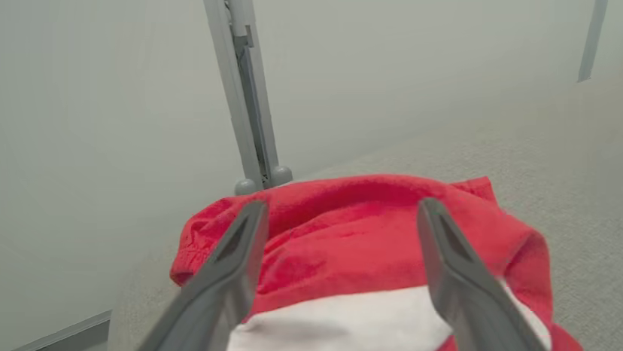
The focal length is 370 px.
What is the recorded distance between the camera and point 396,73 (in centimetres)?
76.0

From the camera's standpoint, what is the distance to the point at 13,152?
52.7cm

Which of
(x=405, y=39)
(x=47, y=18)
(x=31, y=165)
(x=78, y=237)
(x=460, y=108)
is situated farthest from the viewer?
(x=460, y=108)

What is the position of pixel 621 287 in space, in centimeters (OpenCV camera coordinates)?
(19.2, 7.0, 21.1)

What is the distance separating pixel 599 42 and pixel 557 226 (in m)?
1.03

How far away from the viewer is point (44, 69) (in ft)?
1.66

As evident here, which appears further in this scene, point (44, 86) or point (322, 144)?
point (322, 144)

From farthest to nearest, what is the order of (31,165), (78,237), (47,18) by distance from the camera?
1. (78,237)
2. (31,165)
3. (47,18)

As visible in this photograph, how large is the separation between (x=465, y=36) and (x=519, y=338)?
2.805ft

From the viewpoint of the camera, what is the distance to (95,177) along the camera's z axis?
589mm

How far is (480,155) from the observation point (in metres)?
0.38

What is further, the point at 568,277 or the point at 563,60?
the point at 563,60

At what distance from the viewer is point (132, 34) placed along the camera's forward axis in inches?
21.05

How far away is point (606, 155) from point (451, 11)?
0.52m

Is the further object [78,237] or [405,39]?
[405,39]

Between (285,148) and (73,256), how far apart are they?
1.309 ft

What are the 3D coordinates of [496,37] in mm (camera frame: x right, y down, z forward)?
(428, -321, 826)

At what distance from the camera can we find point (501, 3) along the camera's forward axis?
0.79 meters

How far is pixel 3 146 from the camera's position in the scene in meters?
0.52

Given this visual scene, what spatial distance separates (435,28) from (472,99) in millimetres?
228

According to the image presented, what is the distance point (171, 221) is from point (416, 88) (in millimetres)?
563

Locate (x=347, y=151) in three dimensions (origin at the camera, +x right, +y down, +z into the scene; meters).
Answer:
(0.079, -0.051, 0.793)

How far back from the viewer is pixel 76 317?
2.187 ft
